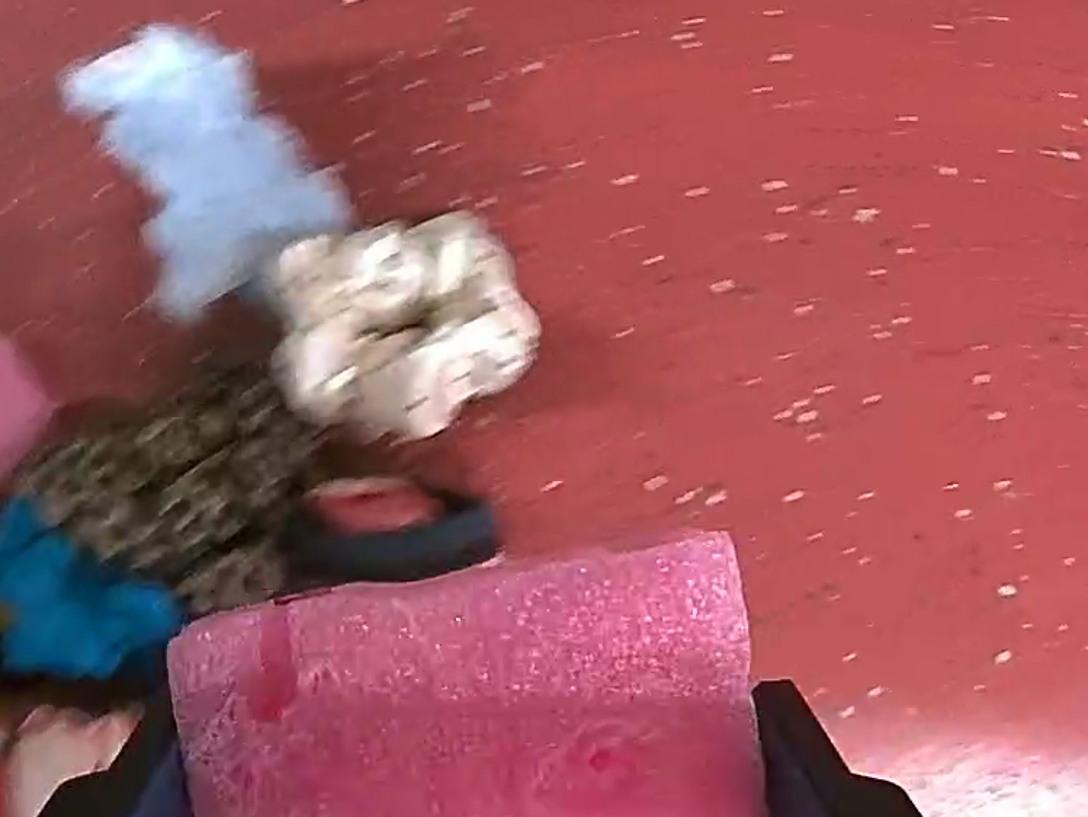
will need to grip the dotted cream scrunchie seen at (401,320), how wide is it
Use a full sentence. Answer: The dotted cream scrunchie seen at (401,320) has a width of 3.0 inches.
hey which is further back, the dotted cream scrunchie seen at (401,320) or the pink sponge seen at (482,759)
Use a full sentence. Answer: Of the dotted cream scrunchie seen at (401,320) and the pink sponge seen at (482,759), the more remote from the camera is the dotted cream scrunchie.
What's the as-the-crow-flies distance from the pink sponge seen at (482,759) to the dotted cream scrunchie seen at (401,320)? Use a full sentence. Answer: A string stretched from the pink sponge seen at (482,759) to the dotted cream scrunchie seen at (401,320) would measure 7.6 inches.
